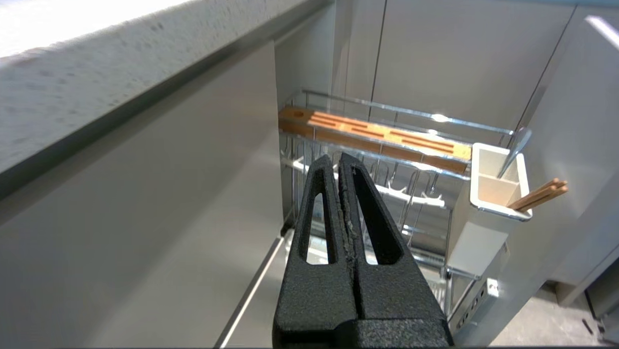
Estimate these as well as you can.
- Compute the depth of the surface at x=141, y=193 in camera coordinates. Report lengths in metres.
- 0.246 metres.
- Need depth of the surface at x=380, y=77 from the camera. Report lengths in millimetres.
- 735 millimetres.
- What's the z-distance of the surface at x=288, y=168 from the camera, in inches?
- 26.3 inches.
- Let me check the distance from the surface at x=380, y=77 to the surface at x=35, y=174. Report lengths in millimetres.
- 669 millimetres.
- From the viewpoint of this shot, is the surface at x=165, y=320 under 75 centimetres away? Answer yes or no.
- Yes.
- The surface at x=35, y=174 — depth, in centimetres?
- 18.7 centimetres.
